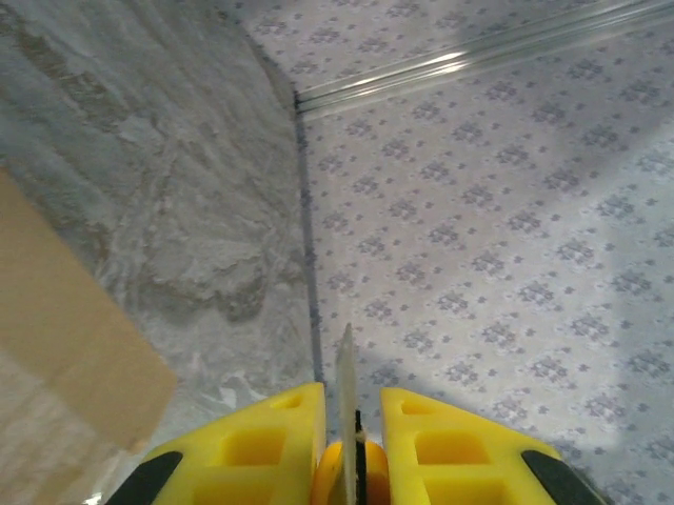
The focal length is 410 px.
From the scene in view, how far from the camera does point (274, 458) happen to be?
0.071m

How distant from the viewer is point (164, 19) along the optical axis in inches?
17.73

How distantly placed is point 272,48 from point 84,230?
485 millimetres

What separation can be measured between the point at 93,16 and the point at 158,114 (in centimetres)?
9.5

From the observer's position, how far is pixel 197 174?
46.7 cm

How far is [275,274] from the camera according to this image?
0.603 meters

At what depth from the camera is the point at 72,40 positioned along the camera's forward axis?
1.109ft

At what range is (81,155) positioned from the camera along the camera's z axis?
0.331m

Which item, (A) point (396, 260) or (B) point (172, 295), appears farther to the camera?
(A) point (396, 260)

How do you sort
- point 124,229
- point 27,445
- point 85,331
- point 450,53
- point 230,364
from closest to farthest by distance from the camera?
point 27,445 → point 85,331 → point 124,229 → point 230,364 → point 450,53

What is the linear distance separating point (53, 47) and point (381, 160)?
0.540 metres

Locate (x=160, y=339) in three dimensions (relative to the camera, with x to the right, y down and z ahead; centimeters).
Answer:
(-16.9, 8.0, 38.3)

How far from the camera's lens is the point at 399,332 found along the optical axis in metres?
0.714

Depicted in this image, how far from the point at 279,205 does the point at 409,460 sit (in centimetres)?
60.3

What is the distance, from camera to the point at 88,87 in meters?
0.347

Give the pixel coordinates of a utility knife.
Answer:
[344,368]

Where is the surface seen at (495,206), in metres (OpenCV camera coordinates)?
(0.255, -0.077, 0.687)

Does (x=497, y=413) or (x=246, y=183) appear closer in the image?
(x=246, y=183)
